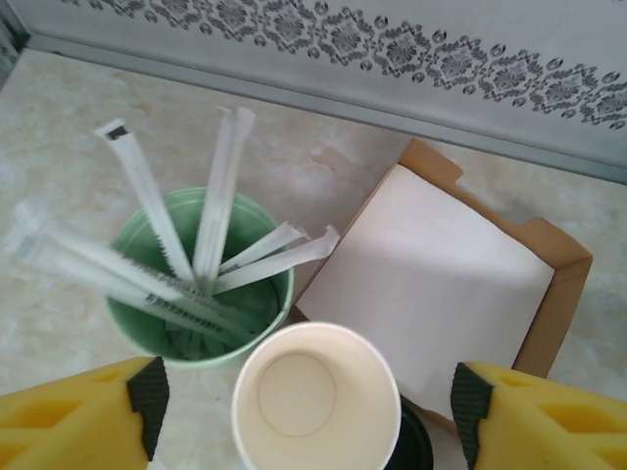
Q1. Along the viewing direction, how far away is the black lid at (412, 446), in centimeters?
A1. 31.4

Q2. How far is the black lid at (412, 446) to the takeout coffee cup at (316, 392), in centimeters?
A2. 9.4

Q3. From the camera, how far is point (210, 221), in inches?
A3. 9.3

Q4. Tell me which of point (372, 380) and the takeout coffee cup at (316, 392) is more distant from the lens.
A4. takeout coffee cup at (316, 392)

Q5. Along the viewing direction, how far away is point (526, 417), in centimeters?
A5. 6.5

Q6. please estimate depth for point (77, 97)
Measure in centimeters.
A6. 41.8

